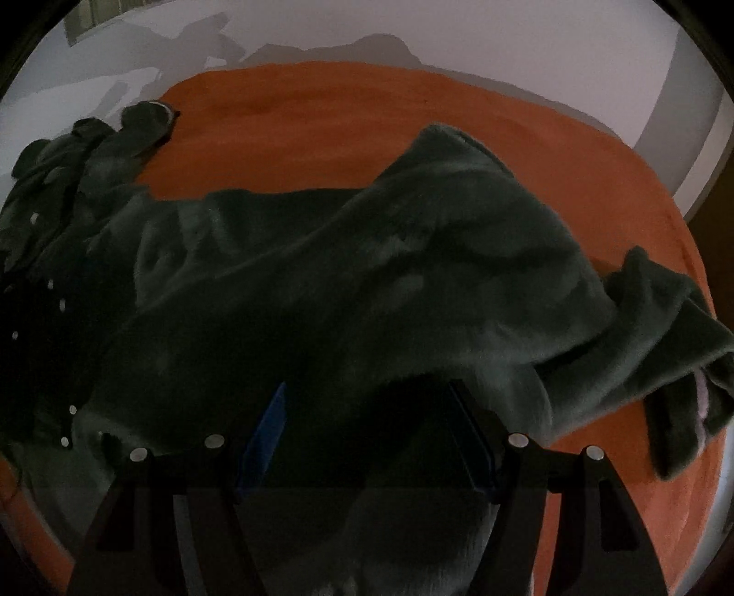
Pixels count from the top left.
**Question:** Tell me the distance between point (587, 332) and point (464, 387).
1. 5.1 cm 2. 8.5 cm 3. 3.1 cm
**Answer:** 2

**Question:** From the camera, how far is point (464, 387)?
1. 10.2 cm 2. 19.3 cm
**Answer:** 1

**Question:** what is distance of point (498, 204) to the camera
1. 14.2 cm 2. 30.5 cm 3. 139.7 cm 4. 65.2 cm
**Answer:** 1

**Question:** Determine the additional camera distance of point (272, 307) over point (436, 443).
1. 9.6 cm 2. 3.9 cm 3. 6.1 cm
**Answer:** 2

**Question:** Given point (225, 524) and point (577, 365), return the one farther from the camera.
1. point (225, 524) 2. point (577, 365)
**Answer:** 2

**Question:** Work out how far point (587, 332) is from the camera's viewpoint.
1. 11.7 cm 2. 3.7 cm 3. 6.6 cm
**Answer:** 1

**Question:** How far is point (577, 365) located from point (225, 524)?
1. 16.4 cm 2. 7.2 cm 3. 24.7 cm 4. 10.8 cm
**Answer:** 1

